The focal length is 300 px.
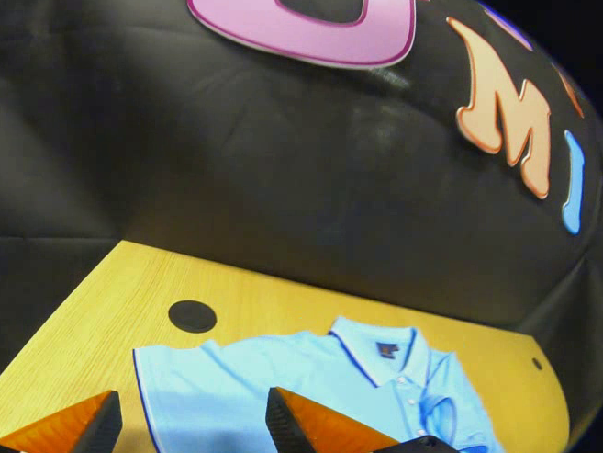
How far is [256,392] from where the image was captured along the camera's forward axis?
0.202 m

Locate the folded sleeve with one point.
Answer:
(445, 416)

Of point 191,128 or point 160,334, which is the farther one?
point 191,128

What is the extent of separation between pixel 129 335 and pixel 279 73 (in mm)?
333

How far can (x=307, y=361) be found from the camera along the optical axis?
258mm

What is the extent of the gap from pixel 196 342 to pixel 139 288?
0.091 metres

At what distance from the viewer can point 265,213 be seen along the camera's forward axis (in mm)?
355

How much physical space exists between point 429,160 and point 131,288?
40.1 cm

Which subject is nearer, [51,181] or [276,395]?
[276,395]

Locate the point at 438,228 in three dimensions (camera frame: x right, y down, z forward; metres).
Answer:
(0.207, -0.006, 0.407)

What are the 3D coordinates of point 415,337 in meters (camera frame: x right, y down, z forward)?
(0.171, 0.160, 0.366)

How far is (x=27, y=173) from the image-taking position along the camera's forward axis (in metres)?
0.223

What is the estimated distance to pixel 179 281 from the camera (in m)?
0.296

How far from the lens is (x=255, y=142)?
0.314 m

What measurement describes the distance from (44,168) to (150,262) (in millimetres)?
186

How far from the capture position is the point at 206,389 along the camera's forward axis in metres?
0.184

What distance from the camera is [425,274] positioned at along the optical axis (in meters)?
0.440

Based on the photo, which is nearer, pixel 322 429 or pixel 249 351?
pixel 322 429
